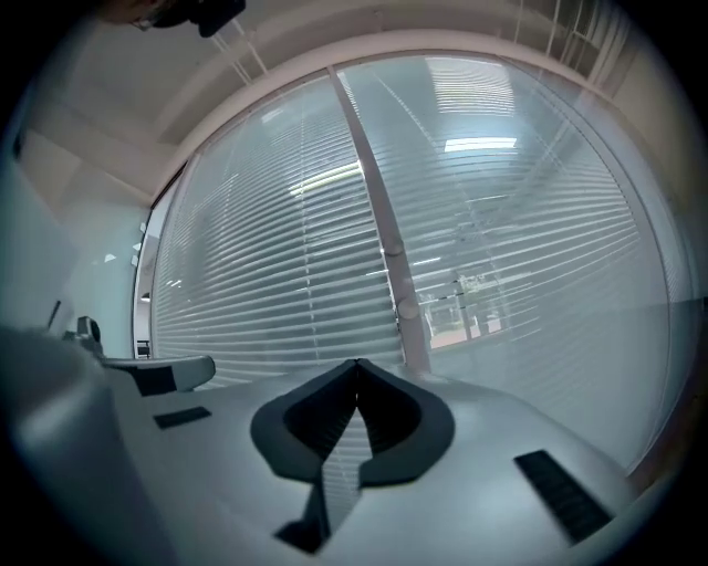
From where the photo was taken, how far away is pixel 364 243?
12.55 inches

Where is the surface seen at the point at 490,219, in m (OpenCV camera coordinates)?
(0.264, -0.117, 0.263)

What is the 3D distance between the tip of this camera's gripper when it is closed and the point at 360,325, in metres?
0.19

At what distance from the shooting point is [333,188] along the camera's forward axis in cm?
36.3

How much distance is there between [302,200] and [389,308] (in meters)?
0.32

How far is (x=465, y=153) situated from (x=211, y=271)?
765 mm

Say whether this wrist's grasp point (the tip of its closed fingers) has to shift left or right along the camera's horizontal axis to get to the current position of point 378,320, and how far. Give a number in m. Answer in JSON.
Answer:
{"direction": "right", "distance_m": 0.049}

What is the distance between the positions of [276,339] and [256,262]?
195 mm

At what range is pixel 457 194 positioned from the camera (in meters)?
0.29

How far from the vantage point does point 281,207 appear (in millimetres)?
393

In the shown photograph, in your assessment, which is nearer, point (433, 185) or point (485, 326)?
point (485, 326)

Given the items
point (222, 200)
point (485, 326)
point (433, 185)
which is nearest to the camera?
point (485, 326)

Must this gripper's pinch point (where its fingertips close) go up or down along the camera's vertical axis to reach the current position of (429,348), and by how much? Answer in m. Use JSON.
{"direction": "down", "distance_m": 0.056}

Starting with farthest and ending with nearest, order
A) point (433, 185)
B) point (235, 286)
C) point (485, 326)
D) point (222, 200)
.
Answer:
point (222, 200)
point (235, 286)
point (433, 185)
point (485, 326)

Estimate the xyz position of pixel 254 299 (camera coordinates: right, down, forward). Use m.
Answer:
(-0.235, 0.046, 0.359)

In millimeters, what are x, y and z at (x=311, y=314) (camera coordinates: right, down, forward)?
(-85, 69, 317)

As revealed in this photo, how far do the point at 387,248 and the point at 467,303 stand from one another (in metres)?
0.17

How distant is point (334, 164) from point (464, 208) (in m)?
0.32

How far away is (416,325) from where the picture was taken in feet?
0.77

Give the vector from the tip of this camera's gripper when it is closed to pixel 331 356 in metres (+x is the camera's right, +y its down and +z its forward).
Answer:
(-0.036, 0.089, 0.184)

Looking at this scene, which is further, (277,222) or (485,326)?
(277,222)

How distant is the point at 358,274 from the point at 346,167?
271 millimetres

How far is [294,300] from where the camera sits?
0.33 metres

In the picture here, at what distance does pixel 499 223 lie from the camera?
0.26m

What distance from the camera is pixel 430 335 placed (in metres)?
0.25

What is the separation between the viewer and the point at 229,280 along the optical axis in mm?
394

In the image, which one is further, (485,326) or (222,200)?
(222,200)
